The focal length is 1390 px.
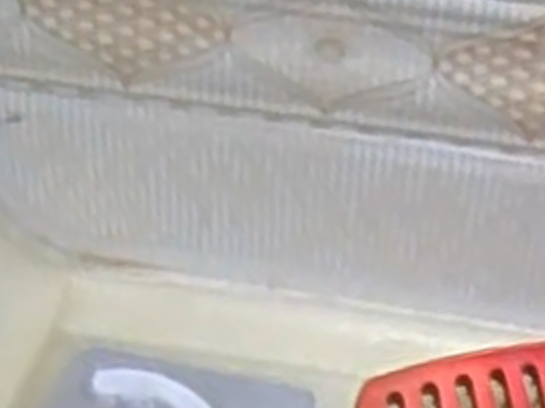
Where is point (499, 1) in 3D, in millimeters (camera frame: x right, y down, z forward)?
(76, -68, 464)

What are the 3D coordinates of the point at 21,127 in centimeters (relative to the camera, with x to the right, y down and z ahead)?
(-9.3, -2.9, 52.9)

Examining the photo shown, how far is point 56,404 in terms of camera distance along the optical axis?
0.517 meters

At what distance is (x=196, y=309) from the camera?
1.805ft

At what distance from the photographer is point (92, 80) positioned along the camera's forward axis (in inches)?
20.13

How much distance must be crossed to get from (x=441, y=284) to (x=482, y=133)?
0.071 m

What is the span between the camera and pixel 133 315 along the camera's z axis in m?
0.548

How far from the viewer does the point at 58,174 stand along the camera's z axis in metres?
0.540

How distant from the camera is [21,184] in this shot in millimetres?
544

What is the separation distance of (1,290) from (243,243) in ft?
0.303

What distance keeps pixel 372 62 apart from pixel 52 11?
0.374 ft

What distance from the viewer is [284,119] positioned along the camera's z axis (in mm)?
509

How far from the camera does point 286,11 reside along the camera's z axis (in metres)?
0.480

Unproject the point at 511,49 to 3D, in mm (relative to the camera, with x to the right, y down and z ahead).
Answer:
(82, -53, 475)

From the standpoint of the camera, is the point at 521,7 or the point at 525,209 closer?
the point at 521,7

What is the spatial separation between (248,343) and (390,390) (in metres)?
0.078

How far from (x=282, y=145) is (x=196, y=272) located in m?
0.075

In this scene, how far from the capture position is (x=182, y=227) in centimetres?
54.7

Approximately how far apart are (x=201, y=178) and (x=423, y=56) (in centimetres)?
10.1
